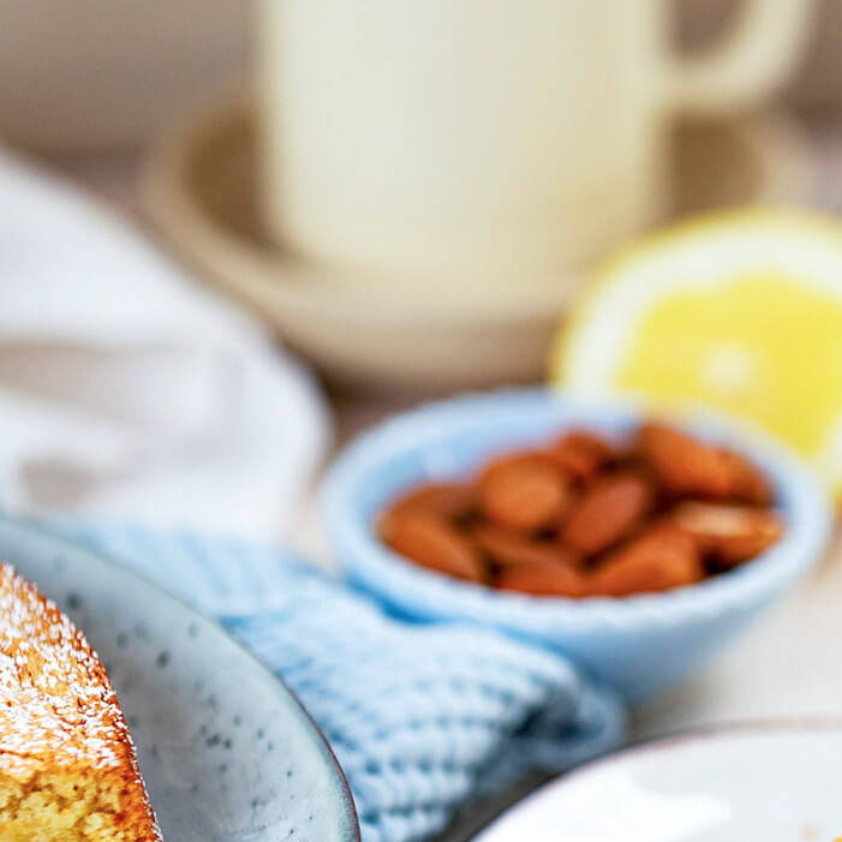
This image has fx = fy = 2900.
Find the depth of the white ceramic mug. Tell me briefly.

Estimated at 56.8 cm.

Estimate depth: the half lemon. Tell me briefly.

Depth: 56.2 cm.

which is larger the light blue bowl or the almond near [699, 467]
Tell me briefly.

The light blue bowl is the larger one.

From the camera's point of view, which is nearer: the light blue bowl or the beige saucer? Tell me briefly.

I'd say the light blue bowl.

